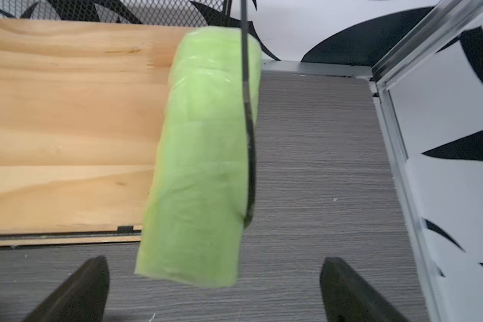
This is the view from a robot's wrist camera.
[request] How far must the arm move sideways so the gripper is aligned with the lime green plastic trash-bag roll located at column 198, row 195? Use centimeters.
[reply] left 1.1 cm
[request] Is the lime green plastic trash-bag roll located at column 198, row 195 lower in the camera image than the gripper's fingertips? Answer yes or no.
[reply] no
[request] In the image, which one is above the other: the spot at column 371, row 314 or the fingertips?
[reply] the fingertips
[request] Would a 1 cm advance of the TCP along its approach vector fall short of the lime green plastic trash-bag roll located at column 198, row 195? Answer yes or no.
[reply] yes
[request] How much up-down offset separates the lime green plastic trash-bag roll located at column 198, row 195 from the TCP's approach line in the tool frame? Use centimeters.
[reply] up 0.6 cm
